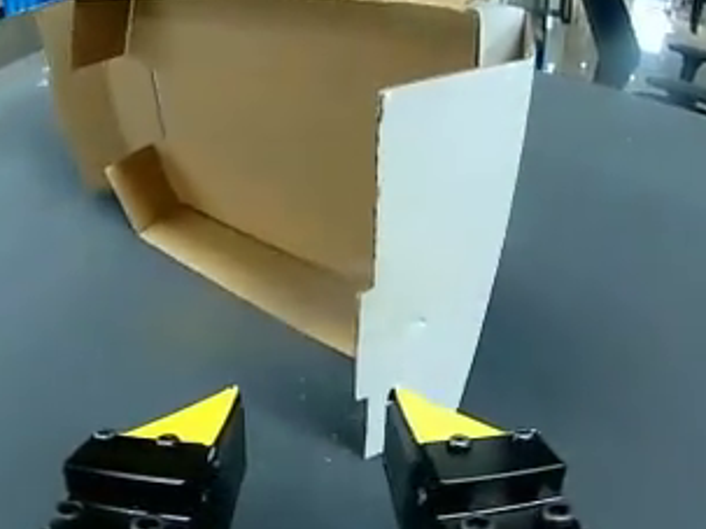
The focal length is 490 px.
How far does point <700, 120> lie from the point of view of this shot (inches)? 16.4in.
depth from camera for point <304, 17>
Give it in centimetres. 16.6cm.
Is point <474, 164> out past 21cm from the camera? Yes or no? No.
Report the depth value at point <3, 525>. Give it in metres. 0.128m.
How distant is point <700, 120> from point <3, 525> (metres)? 0.630m.
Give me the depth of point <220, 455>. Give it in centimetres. 8.8cm.
